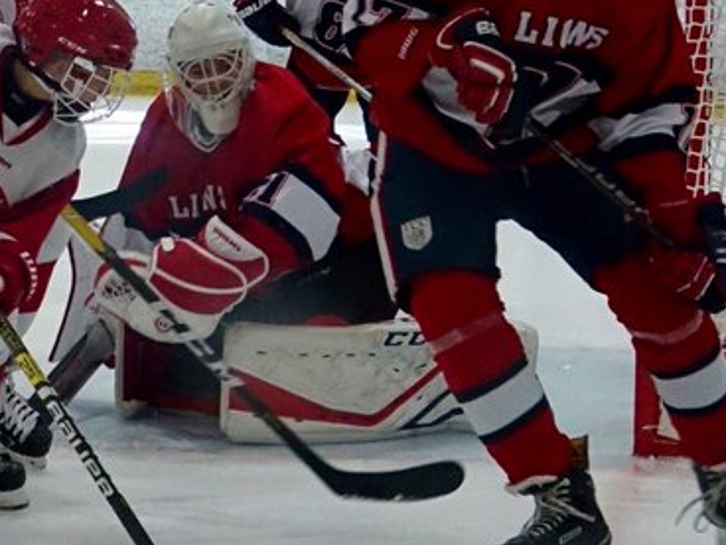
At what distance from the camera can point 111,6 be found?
626cm

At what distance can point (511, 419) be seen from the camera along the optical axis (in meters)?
6.17

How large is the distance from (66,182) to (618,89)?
2.65 feet

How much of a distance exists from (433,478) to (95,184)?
24.0ft

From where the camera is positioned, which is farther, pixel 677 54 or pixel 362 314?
pixel 362 314

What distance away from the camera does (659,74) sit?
6.32 m

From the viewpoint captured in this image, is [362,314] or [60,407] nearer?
[60,407]

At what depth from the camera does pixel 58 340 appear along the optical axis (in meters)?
8.26

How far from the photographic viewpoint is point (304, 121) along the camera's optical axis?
25.8ft

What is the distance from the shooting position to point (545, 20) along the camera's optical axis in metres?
6.12

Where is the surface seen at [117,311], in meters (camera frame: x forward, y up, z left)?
(7.75, -0.06, 0.37)

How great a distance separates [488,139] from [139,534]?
642 mm

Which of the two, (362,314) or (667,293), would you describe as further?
(362,314)

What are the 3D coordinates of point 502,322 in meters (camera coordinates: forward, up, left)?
(6.13, -0.06, -0.17)

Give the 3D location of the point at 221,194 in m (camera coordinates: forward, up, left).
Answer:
(8.02, 0.12, 0.22)

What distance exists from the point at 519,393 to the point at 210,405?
190 cm

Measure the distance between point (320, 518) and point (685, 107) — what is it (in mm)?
901

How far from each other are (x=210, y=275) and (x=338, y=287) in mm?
628

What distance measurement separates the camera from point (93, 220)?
8244 millimetres

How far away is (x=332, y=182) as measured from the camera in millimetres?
7730

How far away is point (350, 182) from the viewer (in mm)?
7979
